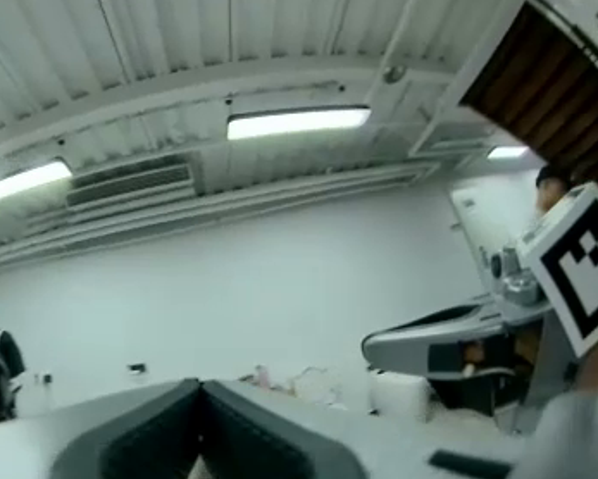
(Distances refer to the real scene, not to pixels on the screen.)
Pixel [245, 61] from pixel [38, 52], distance?

1.3 meters

Report the point-to-point distance between pixel [149, 331] and pixel [145, 167].

1.7 meters

distance camera pixel [38, 52]

0.8 meters

What's the distance to pixel [385, 183] from the camera position?

3.6 meters

I'd like the distance from the camera to pixel [145, 167].

2.1 meters

Depth estimate for pixel [107, 262], please.

2.3 meters

What distance is pixel [269, 197] from the camera at?

2.7 meters

What is the depth value of pixel [245, 61]?

1.6 meters

